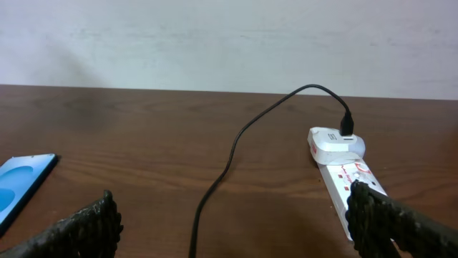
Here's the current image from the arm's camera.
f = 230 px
The left-right offset of the phone at (24, 170) with respect to the end effector is 30.4 centimetres left.
